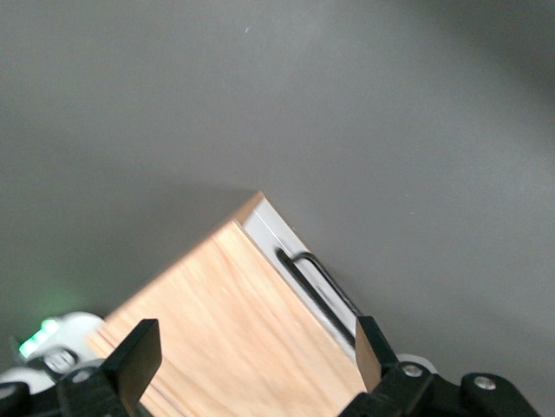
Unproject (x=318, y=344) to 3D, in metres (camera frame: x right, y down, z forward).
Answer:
(0.045, 0.155, 0.393)

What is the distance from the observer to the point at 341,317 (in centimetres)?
47.8

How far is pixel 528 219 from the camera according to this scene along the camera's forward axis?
21.45 inches

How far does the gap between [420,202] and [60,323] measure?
2.310 feet

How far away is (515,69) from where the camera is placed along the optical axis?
0.498m

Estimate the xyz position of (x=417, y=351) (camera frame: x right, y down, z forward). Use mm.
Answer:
(254, 257, 617)

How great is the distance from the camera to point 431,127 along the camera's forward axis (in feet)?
1.733

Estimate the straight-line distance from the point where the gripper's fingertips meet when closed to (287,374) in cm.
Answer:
27.7

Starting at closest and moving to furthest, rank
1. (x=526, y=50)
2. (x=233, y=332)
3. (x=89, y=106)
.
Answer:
1. (x=233, y=332)
2. (x=526, y=50)
3. (x=89, y=106)

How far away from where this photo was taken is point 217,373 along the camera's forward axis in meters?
0.415

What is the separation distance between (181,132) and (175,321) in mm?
313

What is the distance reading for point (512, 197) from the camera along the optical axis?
21.25 inches

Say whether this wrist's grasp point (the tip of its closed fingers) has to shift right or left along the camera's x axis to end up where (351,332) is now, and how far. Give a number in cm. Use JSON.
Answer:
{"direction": "right", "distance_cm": 11.1}

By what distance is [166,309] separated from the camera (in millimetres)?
400

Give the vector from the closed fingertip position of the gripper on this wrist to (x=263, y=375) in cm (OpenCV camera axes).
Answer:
(-1.0, 13.7, 24.5)

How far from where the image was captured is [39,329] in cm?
67.8

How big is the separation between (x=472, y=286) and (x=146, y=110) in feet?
2.078

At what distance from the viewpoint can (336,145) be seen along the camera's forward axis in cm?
54.8

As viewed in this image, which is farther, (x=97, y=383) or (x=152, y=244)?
(x=152, y=244)

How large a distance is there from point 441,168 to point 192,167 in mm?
414

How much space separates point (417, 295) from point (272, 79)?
0.444 m

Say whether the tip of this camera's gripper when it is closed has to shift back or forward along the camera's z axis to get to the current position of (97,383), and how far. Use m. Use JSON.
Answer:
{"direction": "back", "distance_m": 0.063}

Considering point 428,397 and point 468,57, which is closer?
point 428,397

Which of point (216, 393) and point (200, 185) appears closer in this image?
point (216, 393)

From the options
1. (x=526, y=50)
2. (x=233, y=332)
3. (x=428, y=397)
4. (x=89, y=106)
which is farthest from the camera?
(x=89, y=106)

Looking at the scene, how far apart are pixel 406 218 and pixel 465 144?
147 mm

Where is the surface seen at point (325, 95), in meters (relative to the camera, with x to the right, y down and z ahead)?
(0.072, -0.185, 0.531)
